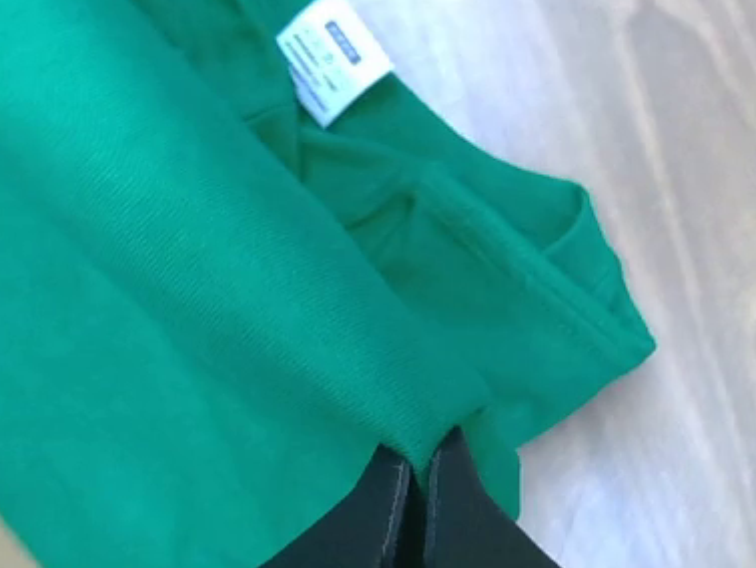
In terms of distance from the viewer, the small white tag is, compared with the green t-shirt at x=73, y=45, farther.
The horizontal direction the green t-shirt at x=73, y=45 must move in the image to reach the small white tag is right.
